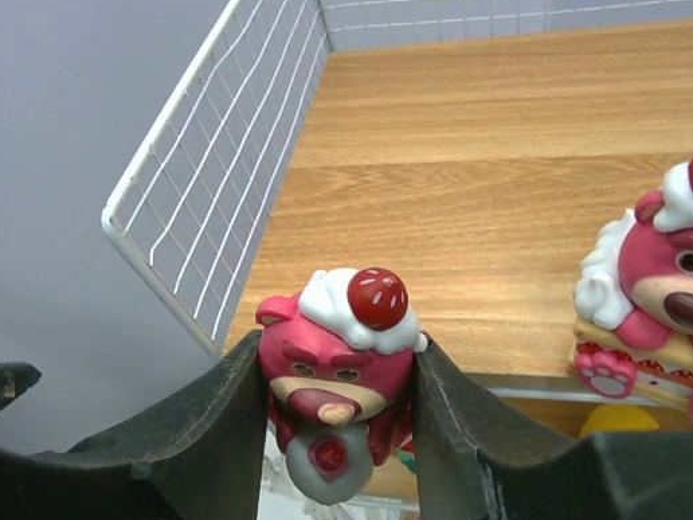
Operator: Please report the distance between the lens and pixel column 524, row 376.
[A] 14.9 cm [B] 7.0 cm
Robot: [A] 14.9 cm
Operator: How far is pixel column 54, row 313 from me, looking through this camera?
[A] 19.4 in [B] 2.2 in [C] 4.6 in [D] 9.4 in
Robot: [A] 19.4 in
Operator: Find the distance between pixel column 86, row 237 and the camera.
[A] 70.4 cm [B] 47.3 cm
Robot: [B] 47.3 cm
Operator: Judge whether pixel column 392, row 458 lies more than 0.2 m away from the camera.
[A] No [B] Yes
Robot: [B] Yes
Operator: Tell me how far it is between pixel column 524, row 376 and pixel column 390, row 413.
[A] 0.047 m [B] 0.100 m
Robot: [A] 0.047 m
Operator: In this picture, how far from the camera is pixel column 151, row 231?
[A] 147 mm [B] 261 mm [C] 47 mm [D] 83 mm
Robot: [A] 147 mm
